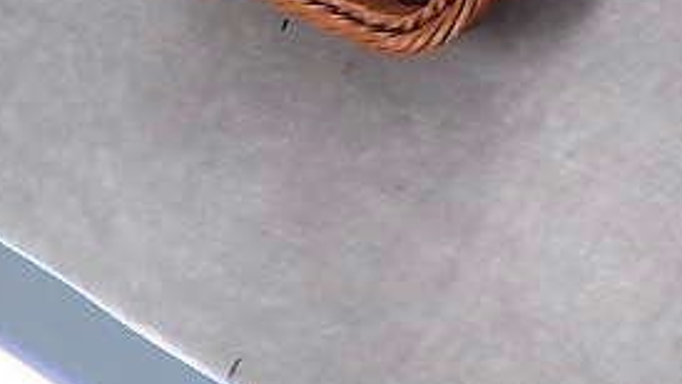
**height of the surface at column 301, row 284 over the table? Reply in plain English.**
Its height is 0 millimeters.

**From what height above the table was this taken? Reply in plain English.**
It's 396 millimeters up.

